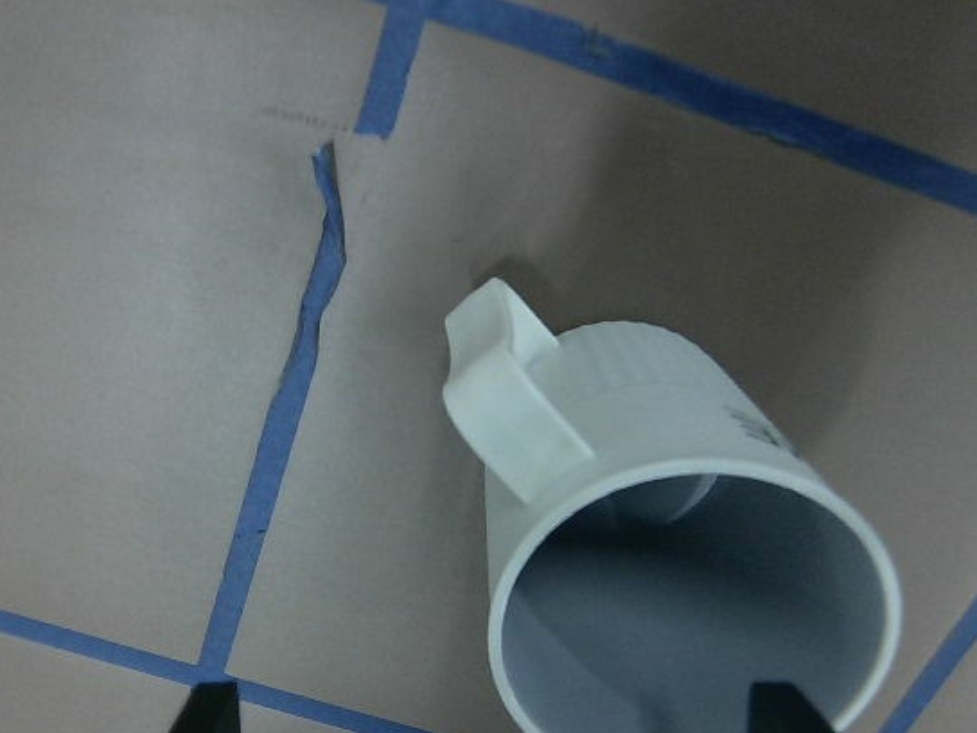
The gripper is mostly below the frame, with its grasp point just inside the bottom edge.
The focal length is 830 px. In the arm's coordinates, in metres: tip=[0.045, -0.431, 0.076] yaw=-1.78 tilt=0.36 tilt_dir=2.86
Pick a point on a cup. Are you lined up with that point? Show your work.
Cup: pixel (676, 561)
Spot straight below the gripper: (474, 471)
Error right in the image ≈ 0.053 m
Error up in the image ≈ -0.014 m
Image right, in the arm's axes = (cos(yaw), sin(yaw)) = (cos(-1.78), sin(-1.78)) = (-0.208, -0.978)
Image up, in the arm's axes = (-sin(yaw), cos(yaw)) = (0.978, -0.208)
Move = error right · image right + error up · image up = 0.053 · (-0.208, -0.978) + (-0.014) · (0.978, -0.208) = (-0.025, -0.049) m
Goal = tip + move = (0.045, -0.431) + (-0.025, -0.049) = (0.020, -0.480) m
Length of the move = √((-0.025)² + (-0.049)²) = 0.055 m
Lined up (within 0.02 m)? 0.055 ≥ 0.02, so no
